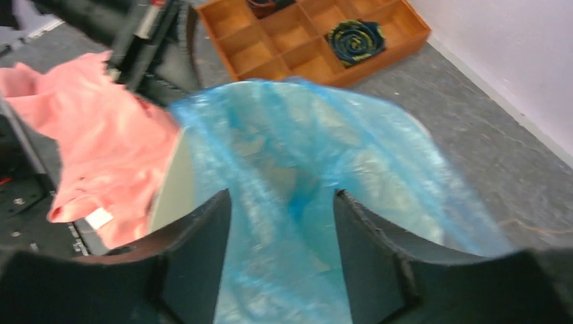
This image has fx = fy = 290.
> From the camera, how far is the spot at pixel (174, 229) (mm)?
That's 92 millimetres.
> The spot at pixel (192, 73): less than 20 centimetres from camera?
No
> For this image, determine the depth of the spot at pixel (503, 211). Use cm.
45.7 centimetres from the camera.
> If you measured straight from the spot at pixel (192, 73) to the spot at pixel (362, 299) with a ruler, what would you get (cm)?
Close to 25.1 centimetres.
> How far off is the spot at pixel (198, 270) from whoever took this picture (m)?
0.093 metres or so.
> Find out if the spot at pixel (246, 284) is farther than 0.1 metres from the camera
Yes
